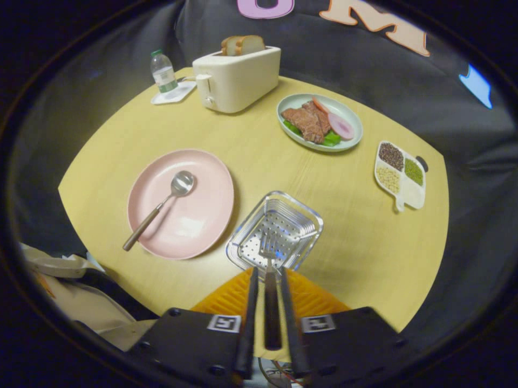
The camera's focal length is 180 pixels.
Along the camera's viewing axis, how much farther is the spot at pixel (197, 141) than the pink plate at (195, 215)? Answer in a sentence.
Relative to the pink plate at (195, 215), the spot at pixel (197, 141) is further back by 0.070 meters.

How far from the camera would you say the spoon at (162, 206) is? Answer in a sentence.
In this image, the depth of the spoon at (162, 206) is roughly 0.281 meters.

Need depth of the spot at pixel (323, 95) from the camera. Answer in a sentence.
The spot at pixel (323, 95) is at a depth of 0.422 meters.

What's the range from the camera to the spot at pixel (381, 247)? Answer in a sentence.
The depth of the spot at pixel (381, 247) is 0.255 meters.

In this picture, how far from the camera is the spot at pixel (335, 102)? Answer in a sentence.
Measured from the camera, the spot at pixel (335, 102) is 0.368 meters away.

Along the viewing direction, how far away is the spot at pixel (244, 177)? Answer in a sentence.
The distance from the camera to the spot at pixel (244, 177) is 0.318 meters.

Can you estimate how far the pink plate at (195, 215) is from the spot at pixel (246, 74)? Answer in a sentence.
Measured in 3D, the distance from the spot at pixel (246, 74) to the pink plate at (195, 215) is 0.332 meters.

